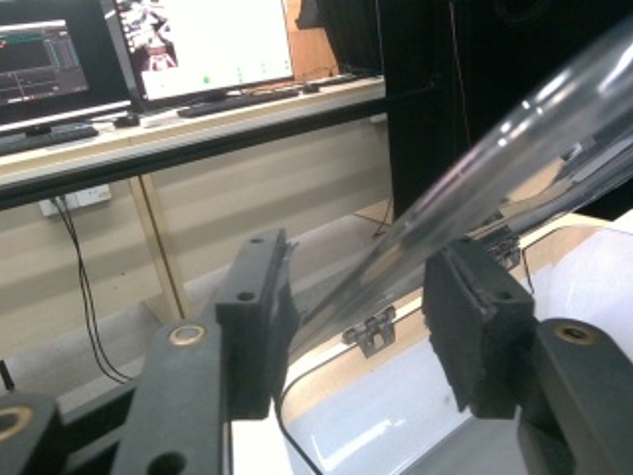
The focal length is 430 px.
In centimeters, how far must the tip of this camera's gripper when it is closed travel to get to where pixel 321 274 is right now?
180.4

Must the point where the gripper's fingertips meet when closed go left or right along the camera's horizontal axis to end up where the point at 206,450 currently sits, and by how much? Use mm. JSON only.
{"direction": "left", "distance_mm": 23}

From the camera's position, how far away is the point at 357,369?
0.194 meters

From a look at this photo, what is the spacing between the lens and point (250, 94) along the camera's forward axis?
1.626 meters

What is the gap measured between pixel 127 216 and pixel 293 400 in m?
1.188

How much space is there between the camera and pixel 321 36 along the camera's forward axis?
6.236 feet

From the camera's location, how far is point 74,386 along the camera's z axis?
1385mm

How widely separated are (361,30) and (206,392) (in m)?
2.004

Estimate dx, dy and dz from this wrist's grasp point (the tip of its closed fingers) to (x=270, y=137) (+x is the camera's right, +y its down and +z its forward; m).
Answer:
(-0.122, -0.248, 0.921)

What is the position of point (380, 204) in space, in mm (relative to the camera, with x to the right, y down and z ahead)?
(273, -139, 1826)

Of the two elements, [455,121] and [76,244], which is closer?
[76,244]

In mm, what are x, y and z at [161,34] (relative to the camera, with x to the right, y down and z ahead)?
(-523, -683, 1430)

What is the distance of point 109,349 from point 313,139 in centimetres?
103.3

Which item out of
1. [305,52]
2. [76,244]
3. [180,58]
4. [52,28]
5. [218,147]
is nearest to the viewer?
[218,147]

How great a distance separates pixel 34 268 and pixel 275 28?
3.820ft

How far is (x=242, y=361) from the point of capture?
78 mm

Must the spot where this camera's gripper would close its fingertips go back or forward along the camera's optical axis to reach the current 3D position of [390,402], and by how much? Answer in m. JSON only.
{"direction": "forward", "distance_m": 0.103}

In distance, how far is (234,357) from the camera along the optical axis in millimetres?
78

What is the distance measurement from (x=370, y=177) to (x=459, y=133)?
477mm

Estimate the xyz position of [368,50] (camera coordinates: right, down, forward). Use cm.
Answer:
(22.5, -80.6, 184.1)

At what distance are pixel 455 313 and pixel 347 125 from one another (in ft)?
5.198

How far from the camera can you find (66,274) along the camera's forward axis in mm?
1162

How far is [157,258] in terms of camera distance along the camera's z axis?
1.321 metres

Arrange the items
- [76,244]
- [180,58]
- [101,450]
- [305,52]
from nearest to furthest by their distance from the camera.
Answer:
[101,450], [76,244], [180,58], [305,52]

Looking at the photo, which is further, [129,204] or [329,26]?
[329,26]

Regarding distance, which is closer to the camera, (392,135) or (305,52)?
(392,135)

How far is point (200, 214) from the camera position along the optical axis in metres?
1.383
